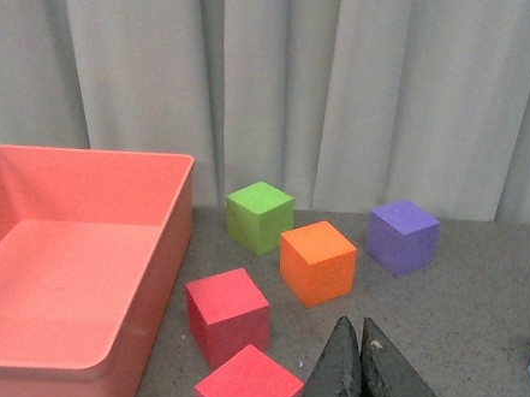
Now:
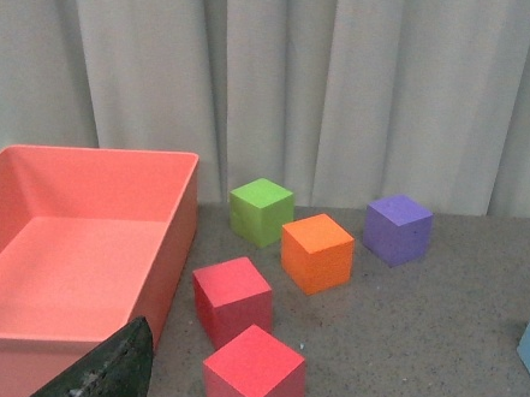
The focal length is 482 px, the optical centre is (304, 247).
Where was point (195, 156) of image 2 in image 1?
[190, 159]
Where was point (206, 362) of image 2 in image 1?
[197, 387]
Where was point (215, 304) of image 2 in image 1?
[209, 322]
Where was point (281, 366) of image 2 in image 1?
[278, 392]
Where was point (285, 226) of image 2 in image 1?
[284, 234]
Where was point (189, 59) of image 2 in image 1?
[184, 56]
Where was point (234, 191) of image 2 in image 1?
[231, 196]
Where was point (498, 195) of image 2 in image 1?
[506, 200]
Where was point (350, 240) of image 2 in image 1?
[352, 249]
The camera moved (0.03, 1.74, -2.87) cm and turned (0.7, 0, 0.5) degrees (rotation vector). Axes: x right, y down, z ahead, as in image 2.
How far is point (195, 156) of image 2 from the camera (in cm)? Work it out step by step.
In image 1: (190, 159)
Lens distortion: small
With the camera's turn undone = (190, 159) rotated by (-0.7, 0, -0.5) degrees = (190, 166)
Parallax in y = 166 - 156 = 10 px
Pixels from centre = 166 - 247 = -81 px
Depth = (focal length * move down - pixels from centre * move ahead) / parallax = (482 * 1.74 - (-81) * (-2.87)) / 10 = (838.68 - 232.47) / 10 = 606.21 / 10 = 60.6 cm
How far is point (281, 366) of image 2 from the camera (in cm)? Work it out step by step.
In image 1: (278, 392)
Lens distortion: small
With the camera's turn undone = (278, 392) rotated by (-0.7, 0, -0.5) degrees = (279, 399)
Parallax in y = 399 - 366 = 33 px
Pixels from centre = 399 - 247 = 152 px
Depth = (focal length * move down - pixels from centre * move ahead) / parallax = (482 * 1.74 - 152 * (-2.87)) / 33 = (838.68 - (-436.24)) / 33 = 1274.92 / 33 = 38.6 cm
